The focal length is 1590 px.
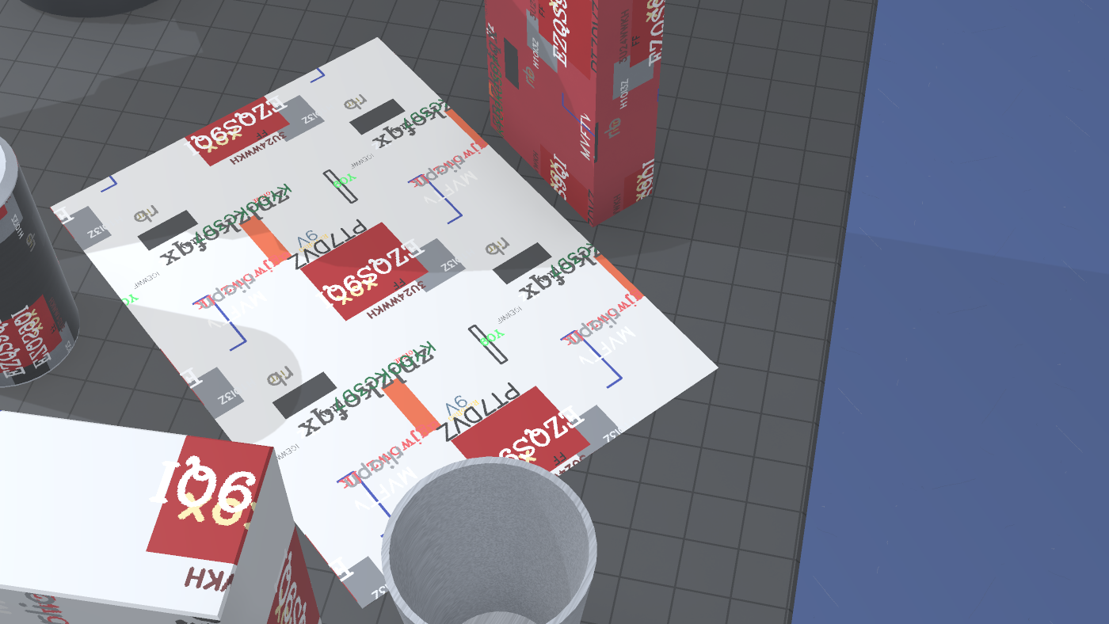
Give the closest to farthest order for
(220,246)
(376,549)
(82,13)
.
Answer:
(376,549) < (220,246) < (82,13)

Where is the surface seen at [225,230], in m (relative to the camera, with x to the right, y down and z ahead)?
(-0.173, -0.043, 0.836)

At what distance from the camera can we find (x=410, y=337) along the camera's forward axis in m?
0.793

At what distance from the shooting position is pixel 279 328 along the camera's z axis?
797 mm

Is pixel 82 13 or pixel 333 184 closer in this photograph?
pixel 333 184

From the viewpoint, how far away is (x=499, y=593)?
689mm

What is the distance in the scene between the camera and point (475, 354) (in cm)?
78.7

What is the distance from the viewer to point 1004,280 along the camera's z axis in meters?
1.791

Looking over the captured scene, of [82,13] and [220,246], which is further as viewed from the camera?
[82,13]

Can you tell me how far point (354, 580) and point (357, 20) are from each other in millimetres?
364

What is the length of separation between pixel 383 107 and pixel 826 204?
251 mm

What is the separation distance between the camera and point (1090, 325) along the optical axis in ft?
5.752

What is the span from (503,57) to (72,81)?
260 millimetres

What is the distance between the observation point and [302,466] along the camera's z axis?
749 mm

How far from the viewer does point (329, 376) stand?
2.556 feet

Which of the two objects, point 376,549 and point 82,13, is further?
point 82,13

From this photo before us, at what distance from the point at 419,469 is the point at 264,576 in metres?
0.310

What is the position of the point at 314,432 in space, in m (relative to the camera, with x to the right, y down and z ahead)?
(-0.115, 0.058, 0.760)

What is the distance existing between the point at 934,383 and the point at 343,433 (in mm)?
1076

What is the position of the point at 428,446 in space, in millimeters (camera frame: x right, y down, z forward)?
(-60, 64, 755)

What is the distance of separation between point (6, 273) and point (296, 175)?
0.187 meters

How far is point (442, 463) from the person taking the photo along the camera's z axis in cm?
74.9

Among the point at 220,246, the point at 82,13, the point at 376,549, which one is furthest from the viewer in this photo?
the point at 82,13
